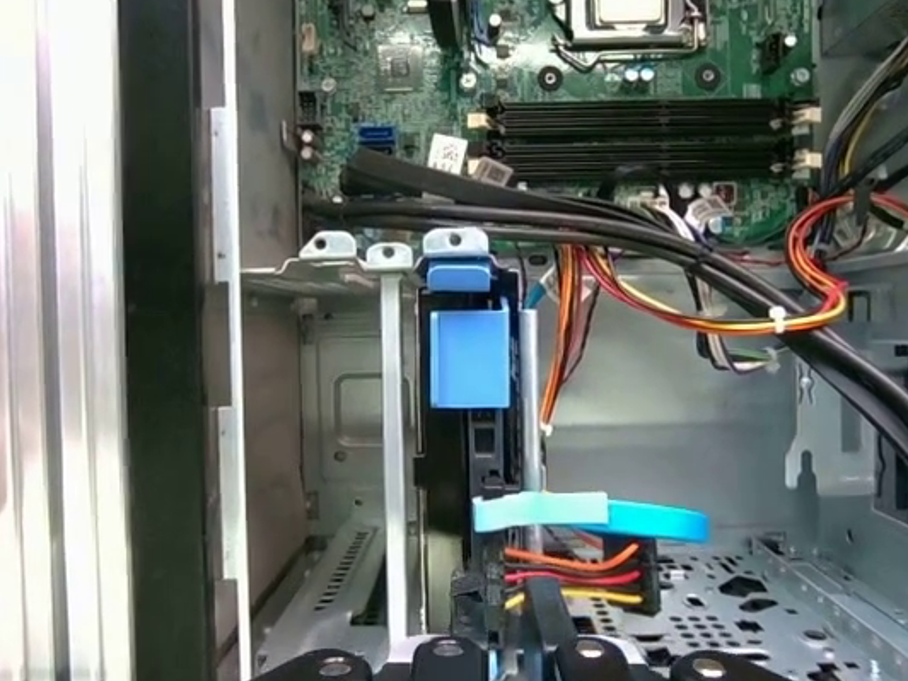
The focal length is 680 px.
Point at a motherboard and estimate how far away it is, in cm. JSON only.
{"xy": [557, 52], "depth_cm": 31.9}
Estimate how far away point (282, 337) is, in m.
0.303
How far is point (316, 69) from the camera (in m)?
0.319
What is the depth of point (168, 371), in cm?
16.5
